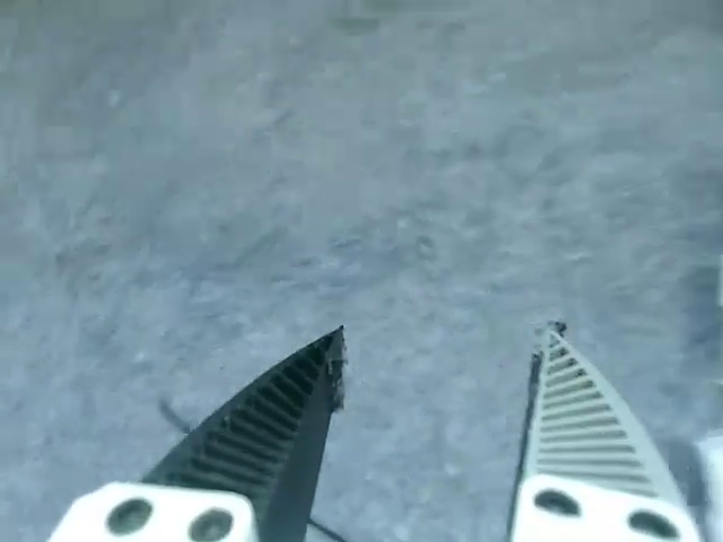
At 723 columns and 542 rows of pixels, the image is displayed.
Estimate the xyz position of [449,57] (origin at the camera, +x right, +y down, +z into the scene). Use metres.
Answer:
(0.031, -0.075, 0.180)

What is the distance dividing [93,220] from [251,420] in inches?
6.10

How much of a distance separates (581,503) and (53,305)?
21.8 centimetres

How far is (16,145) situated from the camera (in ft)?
0.722

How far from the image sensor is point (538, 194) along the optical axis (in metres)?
0.175

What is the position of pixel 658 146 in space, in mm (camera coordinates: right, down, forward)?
(97, -40, 167)

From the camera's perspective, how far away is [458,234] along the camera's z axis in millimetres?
181

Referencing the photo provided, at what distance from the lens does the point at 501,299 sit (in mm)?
178

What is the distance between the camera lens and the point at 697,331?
0.543 feet

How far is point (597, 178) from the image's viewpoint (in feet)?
0.561

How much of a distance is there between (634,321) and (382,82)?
0.119m

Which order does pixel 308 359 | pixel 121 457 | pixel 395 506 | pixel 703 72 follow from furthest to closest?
1. pixel 121 457
2. pixel 395 506
3. pixel 703 72
4. pixel 308 359

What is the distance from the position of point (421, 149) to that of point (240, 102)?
0.073 meters

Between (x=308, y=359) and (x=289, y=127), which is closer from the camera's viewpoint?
(x=308, y=359)

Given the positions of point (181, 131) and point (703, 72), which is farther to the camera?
point (181, 131)

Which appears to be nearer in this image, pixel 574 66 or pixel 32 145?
pixel 574 66

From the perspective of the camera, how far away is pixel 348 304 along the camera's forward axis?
0.190 m

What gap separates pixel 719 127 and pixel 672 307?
0.195 ft

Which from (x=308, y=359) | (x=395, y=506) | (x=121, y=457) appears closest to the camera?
(x=308, y=359)

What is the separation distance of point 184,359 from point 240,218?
6.1 centimetres

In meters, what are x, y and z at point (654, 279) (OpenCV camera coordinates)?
(0.096, 0.003, 0.168)

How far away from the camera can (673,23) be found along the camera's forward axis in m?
0.165

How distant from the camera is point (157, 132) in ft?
0.674
